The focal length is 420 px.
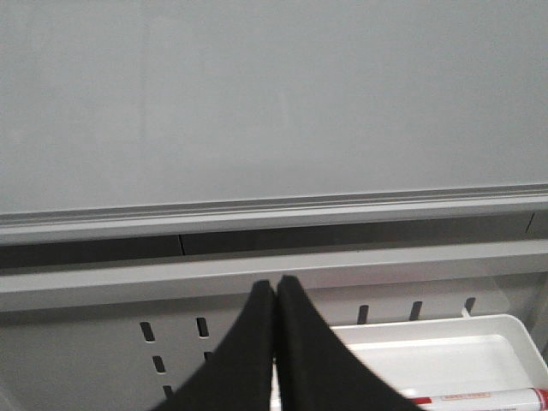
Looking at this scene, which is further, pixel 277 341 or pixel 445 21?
pixel 445 21

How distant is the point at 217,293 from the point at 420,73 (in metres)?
0.192

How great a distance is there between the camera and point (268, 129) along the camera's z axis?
0.243m

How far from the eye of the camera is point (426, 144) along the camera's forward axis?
264 mm

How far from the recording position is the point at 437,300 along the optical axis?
0.345 meters

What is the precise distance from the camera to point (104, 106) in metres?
0.222

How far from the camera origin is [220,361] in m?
0.074

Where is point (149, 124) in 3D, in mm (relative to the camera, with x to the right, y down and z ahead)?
(-70, -39, 231)

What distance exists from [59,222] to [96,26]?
12.0 centimetres

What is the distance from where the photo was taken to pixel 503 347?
324mm

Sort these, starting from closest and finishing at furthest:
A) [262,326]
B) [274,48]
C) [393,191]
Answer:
[262,326], [274,48], [393,191]

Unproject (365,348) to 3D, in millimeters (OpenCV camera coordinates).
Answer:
(67, 116, 321)

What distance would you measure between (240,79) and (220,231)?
0.324 feet

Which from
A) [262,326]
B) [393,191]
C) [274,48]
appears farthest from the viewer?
[393,191]

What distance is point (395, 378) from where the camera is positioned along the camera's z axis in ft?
0.991

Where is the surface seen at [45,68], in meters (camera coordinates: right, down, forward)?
(-0.114, -0.063, 0.209)

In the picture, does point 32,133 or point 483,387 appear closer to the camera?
point 32,133

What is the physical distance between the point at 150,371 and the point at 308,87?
0.280 meters

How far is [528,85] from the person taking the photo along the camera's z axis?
0.252m

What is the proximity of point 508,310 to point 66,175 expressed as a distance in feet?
1.165

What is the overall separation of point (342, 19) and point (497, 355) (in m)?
0.269

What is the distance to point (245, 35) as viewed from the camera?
214 mm

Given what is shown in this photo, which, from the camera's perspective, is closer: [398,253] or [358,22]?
[358,22]
